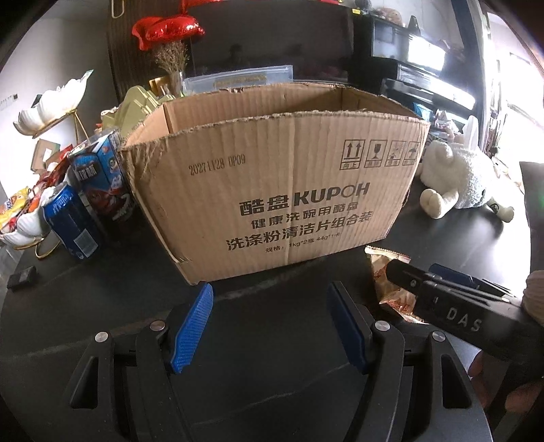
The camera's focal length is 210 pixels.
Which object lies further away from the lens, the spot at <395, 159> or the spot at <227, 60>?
The spot at <227, 60>.
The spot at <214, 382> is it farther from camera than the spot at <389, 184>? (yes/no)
No.
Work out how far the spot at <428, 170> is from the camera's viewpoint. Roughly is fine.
286 millimeters.
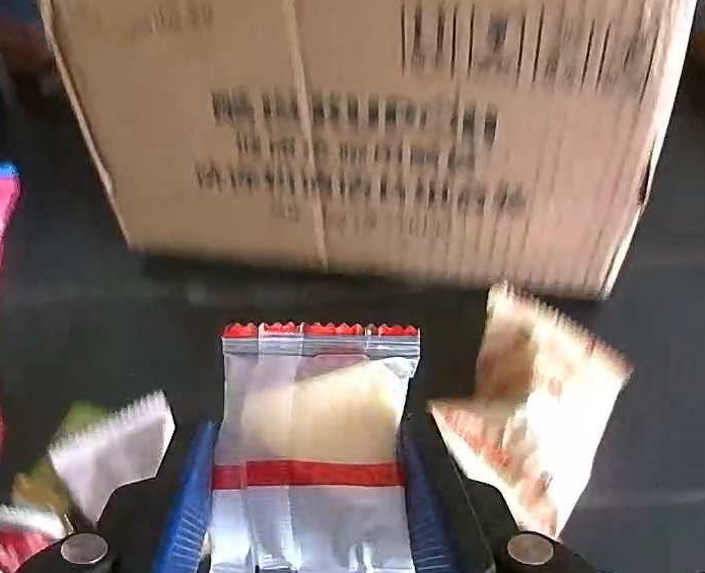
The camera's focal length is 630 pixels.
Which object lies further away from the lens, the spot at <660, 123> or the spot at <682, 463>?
The spot at <682, 463>.
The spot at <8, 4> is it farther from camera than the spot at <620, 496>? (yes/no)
Yes.
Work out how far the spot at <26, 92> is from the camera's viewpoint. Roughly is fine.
395 millimeters.
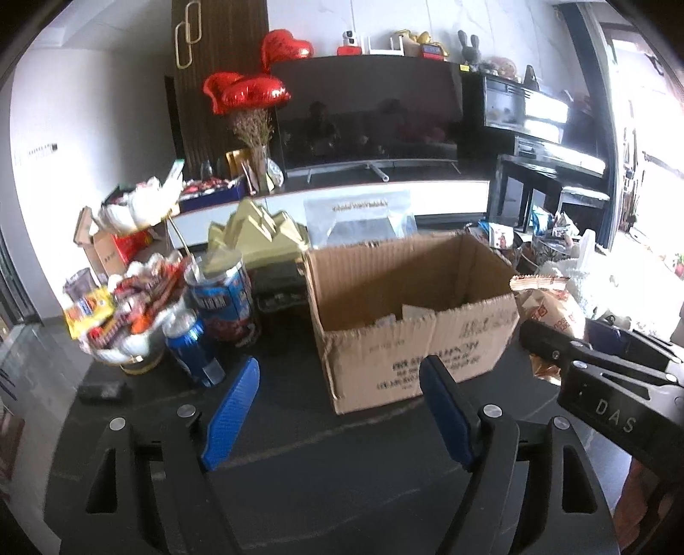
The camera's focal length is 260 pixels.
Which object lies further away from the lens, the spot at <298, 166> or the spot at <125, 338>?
The spot at <298, 166>.
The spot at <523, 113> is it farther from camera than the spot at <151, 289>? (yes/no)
Yes.
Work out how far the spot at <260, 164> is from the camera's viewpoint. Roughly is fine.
1326 millimeters.
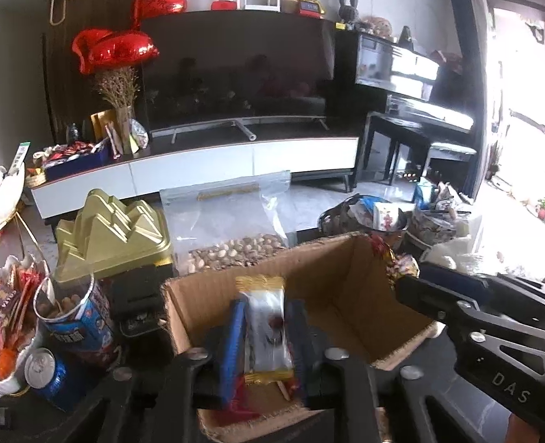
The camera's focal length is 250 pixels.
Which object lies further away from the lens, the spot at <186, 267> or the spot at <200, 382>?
The spot at <186, 267>.
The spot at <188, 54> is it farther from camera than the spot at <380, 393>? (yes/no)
Yes.
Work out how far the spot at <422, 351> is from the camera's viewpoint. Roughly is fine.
300 millimeters.
